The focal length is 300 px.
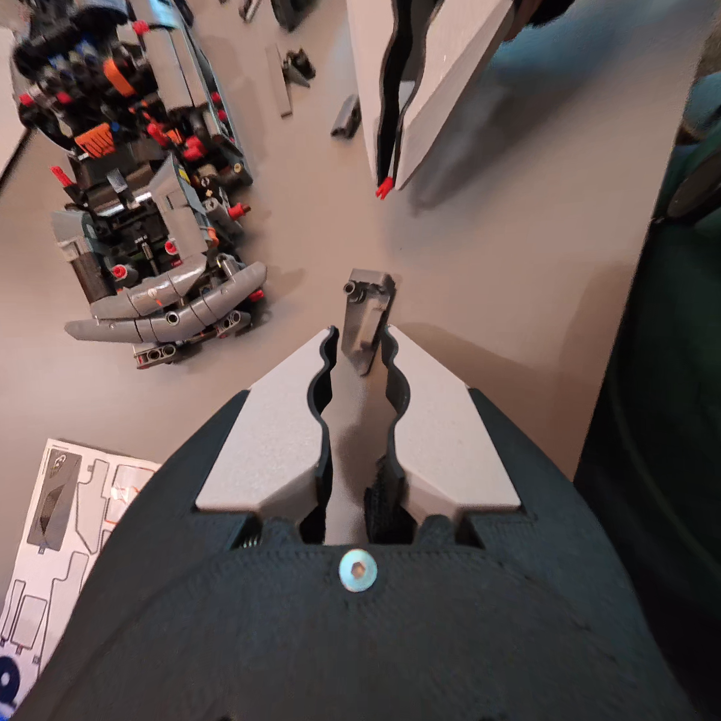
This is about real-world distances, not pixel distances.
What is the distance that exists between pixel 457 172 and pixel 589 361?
126mm

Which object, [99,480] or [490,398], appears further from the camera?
[99,480]

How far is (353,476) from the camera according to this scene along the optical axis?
6.26 inches

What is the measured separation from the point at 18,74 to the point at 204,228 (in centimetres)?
16.6

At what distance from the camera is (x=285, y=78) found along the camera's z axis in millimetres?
208

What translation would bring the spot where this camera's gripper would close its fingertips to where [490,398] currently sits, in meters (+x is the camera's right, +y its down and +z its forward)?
(0.066, 0.035, 0.002)

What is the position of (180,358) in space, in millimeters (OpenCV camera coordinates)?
(-112, -2, 188)

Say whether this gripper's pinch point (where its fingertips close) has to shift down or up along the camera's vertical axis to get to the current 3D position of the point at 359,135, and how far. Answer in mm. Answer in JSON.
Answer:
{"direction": "up", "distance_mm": 127}

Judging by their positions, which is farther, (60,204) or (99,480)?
(60,204)

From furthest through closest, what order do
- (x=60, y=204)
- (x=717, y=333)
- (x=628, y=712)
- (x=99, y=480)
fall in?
1. (x=60, y=204)
2. (x=99, y=480)
3. (x=717, y=333)
4. (x=628, y=712)

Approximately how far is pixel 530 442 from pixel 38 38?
0.965 ft

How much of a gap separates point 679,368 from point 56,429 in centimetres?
34.3

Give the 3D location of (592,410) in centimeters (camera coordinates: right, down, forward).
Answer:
(11.1, 2.4, 14.5)

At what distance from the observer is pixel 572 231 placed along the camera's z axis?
0.525 ft

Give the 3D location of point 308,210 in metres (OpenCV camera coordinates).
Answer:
(-0.033, -0.094, 0.190)

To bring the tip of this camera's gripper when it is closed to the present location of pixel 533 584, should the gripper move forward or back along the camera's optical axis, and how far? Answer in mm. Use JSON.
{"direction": "back", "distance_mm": 104}

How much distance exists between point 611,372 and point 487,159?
13.6cm

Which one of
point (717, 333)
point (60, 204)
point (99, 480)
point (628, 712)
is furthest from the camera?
point (60, 204)

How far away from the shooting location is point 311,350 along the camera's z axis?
0.11m

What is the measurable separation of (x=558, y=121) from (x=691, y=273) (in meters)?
0.11

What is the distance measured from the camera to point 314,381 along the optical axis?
3.82 inches

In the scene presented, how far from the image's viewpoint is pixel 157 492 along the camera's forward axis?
0.213 ft

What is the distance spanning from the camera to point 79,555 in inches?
6.98

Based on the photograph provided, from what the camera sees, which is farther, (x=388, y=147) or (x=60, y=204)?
(x=60, y=204)

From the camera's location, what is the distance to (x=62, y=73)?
0.16 metres

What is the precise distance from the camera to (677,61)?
0.538ft

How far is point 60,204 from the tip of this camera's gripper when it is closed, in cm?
25.7
